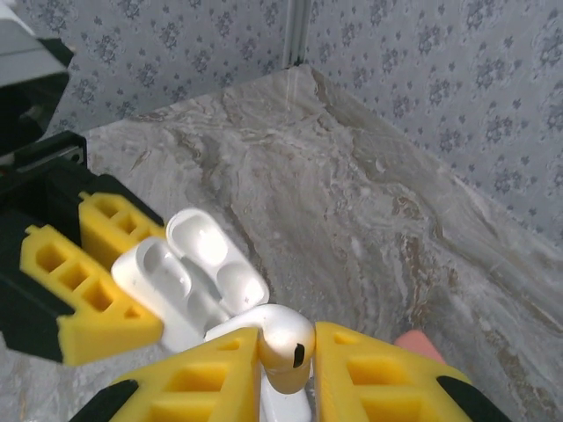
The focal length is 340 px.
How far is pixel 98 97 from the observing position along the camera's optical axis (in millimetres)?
630

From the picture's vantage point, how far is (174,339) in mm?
136

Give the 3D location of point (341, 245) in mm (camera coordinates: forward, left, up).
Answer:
(488, -83, -50)

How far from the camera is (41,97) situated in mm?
122

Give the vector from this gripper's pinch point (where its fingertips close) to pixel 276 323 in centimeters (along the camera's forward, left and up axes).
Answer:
(-0.6, 0.3, 0.7)

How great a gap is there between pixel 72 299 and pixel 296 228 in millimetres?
388

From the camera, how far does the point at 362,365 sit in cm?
7.1

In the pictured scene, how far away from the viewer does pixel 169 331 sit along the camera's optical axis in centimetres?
13.5

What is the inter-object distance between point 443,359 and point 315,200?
27.3 cm

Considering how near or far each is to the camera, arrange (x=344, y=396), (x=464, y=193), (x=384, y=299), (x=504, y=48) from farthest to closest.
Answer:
1. (x=464, y=193)
2. (x=504, y=48)
3. (x=384, y=299)
4. (x=344, y=396)

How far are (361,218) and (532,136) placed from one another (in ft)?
0.899

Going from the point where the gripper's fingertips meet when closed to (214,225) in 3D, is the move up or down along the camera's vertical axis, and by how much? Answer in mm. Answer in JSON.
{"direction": "up", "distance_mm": 29}

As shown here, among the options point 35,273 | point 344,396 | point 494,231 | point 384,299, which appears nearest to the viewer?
point 344,396

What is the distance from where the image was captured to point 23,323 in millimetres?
125

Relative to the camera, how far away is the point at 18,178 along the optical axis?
0.147 meters

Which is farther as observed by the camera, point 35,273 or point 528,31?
point 528,31

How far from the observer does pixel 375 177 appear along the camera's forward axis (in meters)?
0.580

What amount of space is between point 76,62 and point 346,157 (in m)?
0.484

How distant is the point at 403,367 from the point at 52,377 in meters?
0.415

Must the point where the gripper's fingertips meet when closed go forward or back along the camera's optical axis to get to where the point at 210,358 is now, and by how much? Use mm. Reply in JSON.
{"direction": "back", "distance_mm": 21}

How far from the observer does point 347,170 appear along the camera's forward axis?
1.919 feet

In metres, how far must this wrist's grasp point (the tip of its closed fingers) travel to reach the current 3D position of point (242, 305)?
0.062

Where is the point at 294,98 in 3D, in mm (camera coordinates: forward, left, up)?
(705, -23, 231)

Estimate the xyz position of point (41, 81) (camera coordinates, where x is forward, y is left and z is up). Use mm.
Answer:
(115, 82, 44)

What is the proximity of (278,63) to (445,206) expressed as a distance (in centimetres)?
52.9

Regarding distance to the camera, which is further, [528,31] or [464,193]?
[464,193]

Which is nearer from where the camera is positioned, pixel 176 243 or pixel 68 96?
pixel 176 243
